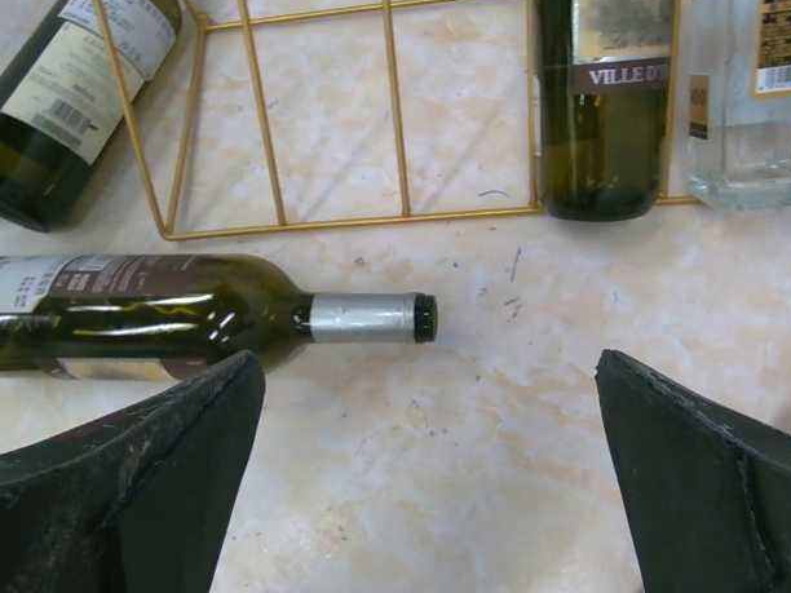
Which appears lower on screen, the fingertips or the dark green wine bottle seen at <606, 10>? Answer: The fingertips.
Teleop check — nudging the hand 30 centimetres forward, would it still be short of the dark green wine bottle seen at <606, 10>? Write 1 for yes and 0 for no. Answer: 0
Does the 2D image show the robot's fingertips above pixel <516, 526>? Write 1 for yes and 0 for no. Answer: 1.
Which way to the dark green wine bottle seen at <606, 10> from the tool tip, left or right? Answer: Right.
